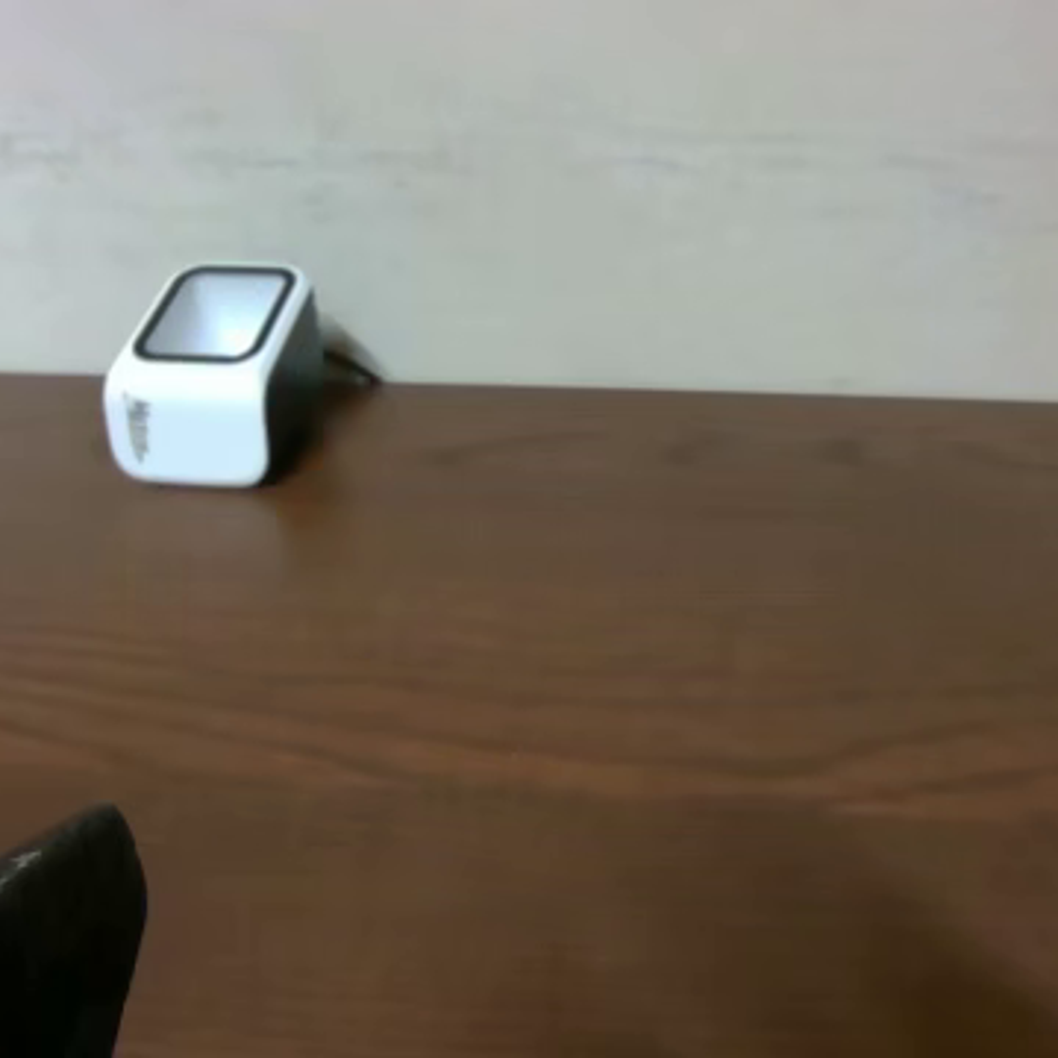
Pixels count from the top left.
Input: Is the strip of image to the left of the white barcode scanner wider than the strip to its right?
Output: no
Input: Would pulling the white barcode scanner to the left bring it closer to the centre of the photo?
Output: no
